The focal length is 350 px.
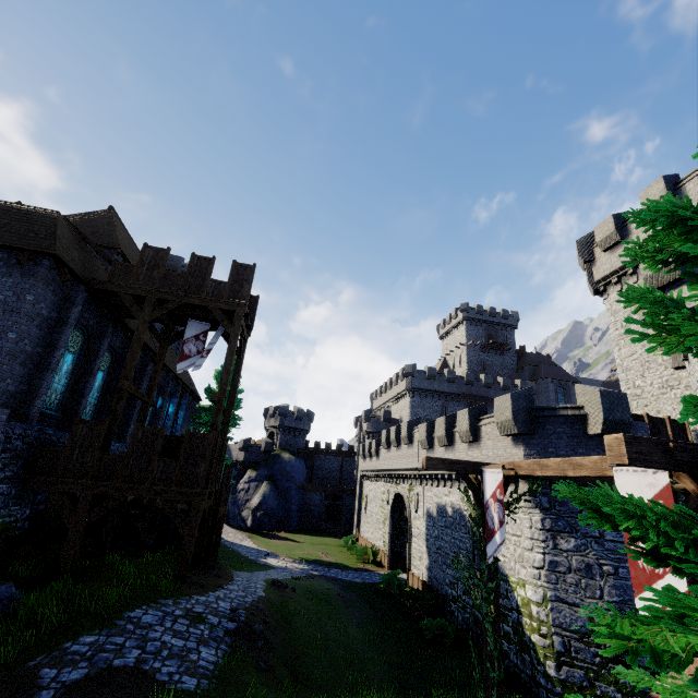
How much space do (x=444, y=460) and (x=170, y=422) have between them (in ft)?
87.9

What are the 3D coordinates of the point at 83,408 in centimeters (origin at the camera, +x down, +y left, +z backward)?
(277, 1239, -1628)

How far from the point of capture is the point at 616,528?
244 cm

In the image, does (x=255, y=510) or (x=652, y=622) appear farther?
(x=255, y=510)

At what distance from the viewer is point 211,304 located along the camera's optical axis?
51.9 ft

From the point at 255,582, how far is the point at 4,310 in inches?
573

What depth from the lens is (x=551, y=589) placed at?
45.9 ft

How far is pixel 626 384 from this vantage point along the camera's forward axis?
19.7m

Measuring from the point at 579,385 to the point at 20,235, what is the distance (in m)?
23.6

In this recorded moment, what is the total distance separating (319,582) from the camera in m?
23.4

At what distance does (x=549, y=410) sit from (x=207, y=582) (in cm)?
1568

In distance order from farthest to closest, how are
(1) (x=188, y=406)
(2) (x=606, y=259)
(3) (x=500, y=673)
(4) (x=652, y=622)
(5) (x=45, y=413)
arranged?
(1) (x=188, y=406) → (2) (x=606, y=259) → (5) (x=45, y=413) → (3) (x=500, y=673) → (4) (x=652, y=622)

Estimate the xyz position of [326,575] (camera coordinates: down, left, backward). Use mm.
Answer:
(17569, 1736, -27094)

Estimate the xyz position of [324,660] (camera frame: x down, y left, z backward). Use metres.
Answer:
(10.73, 0.85, -12.03)

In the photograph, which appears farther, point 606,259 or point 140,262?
point 606,259

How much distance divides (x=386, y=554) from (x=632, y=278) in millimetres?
29043

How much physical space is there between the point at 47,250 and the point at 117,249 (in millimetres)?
11164

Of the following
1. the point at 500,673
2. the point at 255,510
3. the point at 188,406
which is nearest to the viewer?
the point at 500,673

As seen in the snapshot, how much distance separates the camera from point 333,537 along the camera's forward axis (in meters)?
44.1

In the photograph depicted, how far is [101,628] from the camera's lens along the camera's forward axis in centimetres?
848

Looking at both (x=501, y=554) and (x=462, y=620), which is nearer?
(x=501, y=554)

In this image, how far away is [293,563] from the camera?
30062 mm

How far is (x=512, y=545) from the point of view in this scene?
16.1m
